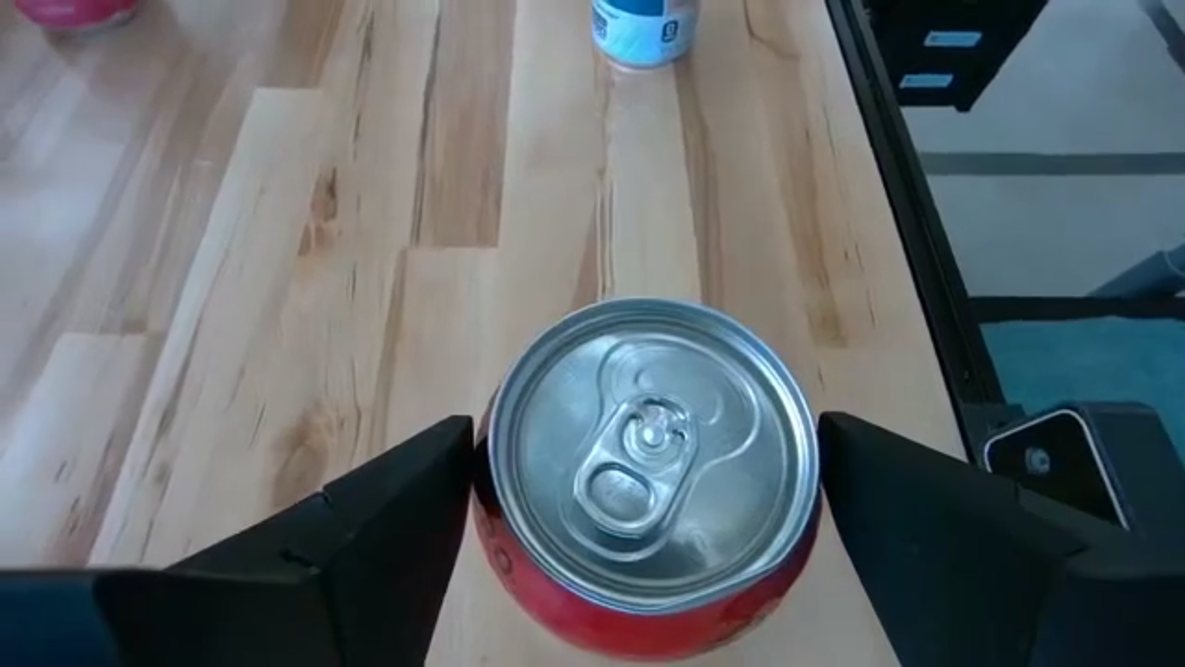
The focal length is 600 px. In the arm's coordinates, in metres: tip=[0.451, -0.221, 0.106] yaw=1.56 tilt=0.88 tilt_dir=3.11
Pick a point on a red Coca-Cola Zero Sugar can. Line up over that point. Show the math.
Red Coca-Cola Zero Sugar can: at (648, 497)
Where the gripper would land: (651, 442)
Error right in the image ≈ -0.002 m
Error up in the image ≈ -0.011 m
Image right, in the arm's axes = (cos(yaw), sin(yaw)) = (cos(1.56), sin(1.56)) = (0.011, 1.000)
Image up, in the arm's axes = (-sin(yaw), cos(yaw)) = (-1.000, 0.011)
Move = error right × image right + error up × image up = -0.002 × (0.011, 1.000) + (-0.011) × (-1.000, 0.011) = (0.011, -0.002) m
Goal = tip + move = (0.451, -0.221) + (0.011, -0.002) = (0.462, -0.223) m
Distance to move = √(0.011² + (-0.002)²) = 0.011 m
Lined up before moving (within 0.02 m)? 0.011 < 0.02, so yes
